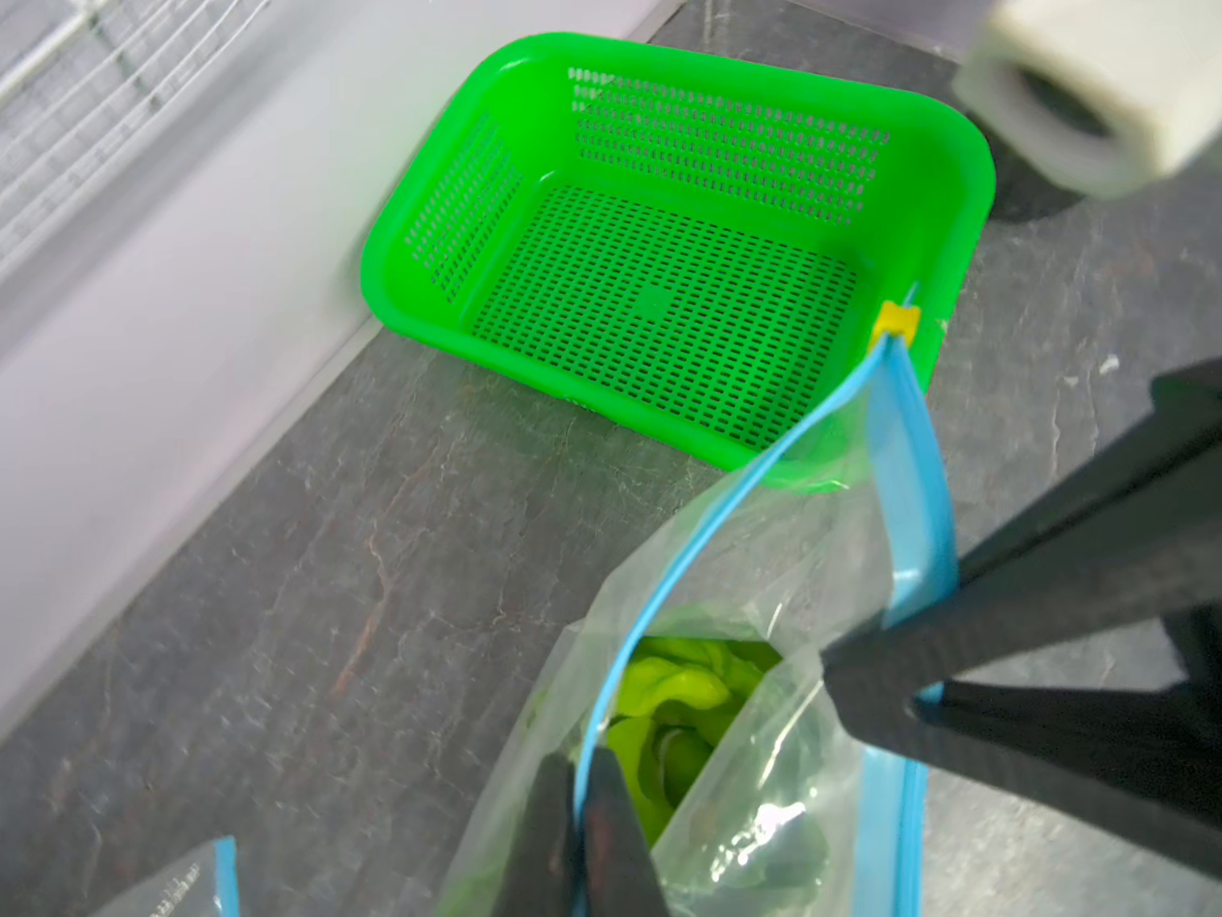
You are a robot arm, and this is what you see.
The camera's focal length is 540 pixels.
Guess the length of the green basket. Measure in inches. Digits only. 14.6
